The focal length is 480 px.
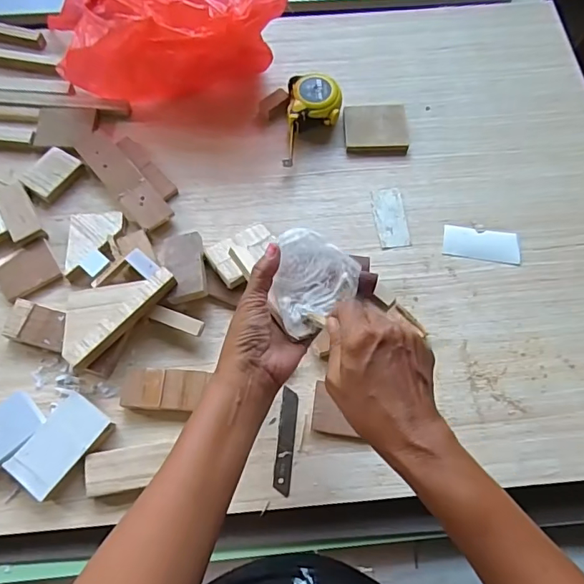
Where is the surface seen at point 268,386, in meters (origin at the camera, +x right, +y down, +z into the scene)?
(-0.018, 0.073, 0.371)

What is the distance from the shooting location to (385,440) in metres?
0.30

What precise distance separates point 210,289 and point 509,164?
0.41m

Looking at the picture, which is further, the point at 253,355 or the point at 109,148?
the point at 109,148

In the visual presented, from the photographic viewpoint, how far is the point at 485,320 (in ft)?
1.75

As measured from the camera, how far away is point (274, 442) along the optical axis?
1.585ft

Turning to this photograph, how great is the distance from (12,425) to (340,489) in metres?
0.33

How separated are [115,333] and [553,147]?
584 millimetres

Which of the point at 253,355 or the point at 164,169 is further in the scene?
the point at 164,169

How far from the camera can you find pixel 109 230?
22.02 inches

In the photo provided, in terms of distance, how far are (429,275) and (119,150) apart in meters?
0.42

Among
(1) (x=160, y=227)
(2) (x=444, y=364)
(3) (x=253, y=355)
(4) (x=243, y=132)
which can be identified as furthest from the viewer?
(4) (x=243, y=132)

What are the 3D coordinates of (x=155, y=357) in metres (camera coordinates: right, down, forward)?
(-0.150, 0.072, 0.526)

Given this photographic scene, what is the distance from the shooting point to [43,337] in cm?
50.8

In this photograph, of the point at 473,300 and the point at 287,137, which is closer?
the point at 473,300

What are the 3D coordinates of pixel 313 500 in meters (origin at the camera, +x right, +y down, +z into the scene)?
(0.021, 0.204, 0.467)

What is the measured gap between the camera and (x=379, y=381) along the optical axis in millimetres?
312

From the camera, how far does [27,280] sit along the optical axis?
543 millimetres

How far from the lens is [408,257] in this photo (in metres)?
0.57

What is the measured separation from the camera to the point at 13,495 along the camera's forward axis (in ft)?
1.53

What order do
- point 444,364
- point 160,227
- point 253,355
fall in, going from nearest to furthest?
point 253,355 → point 444,364 → point 160,227

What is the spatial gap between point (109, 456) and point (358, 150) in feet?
1.52

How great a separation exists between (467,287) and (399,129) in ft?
0.74
